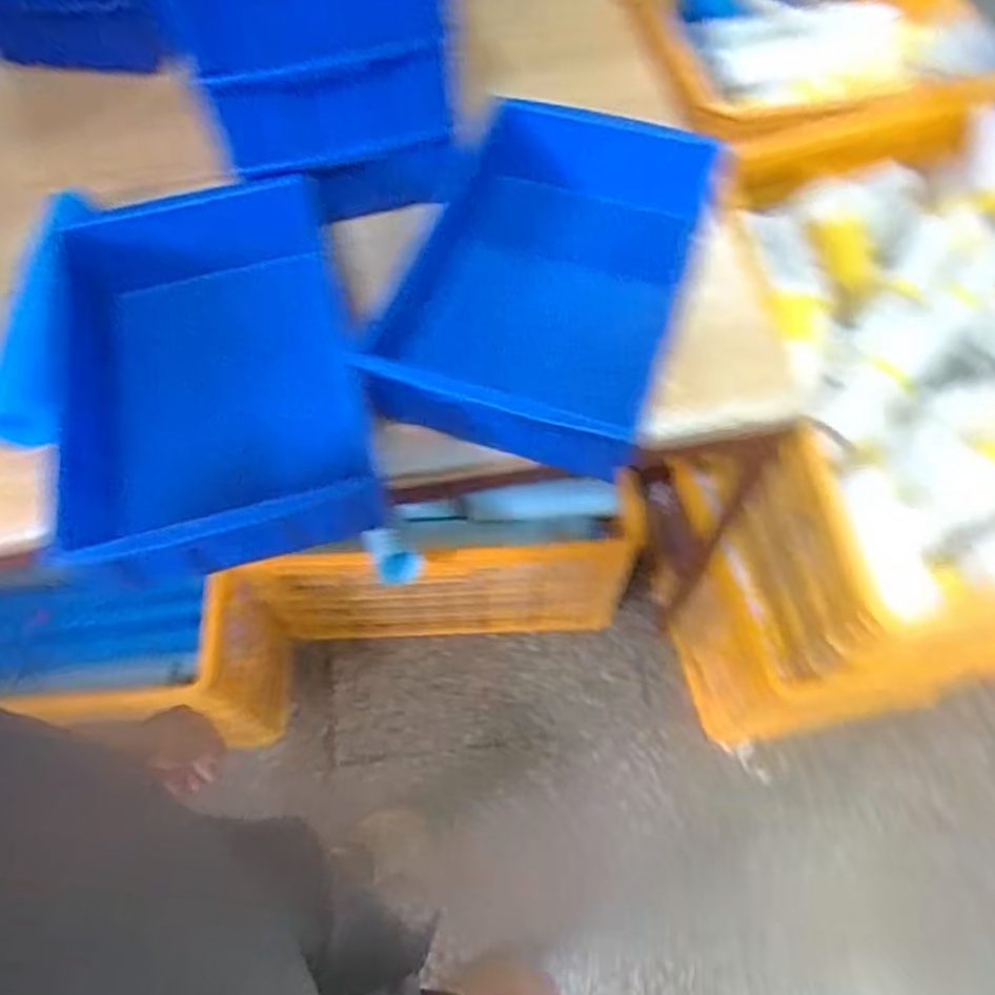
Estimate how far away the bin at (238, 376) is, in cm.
77.8
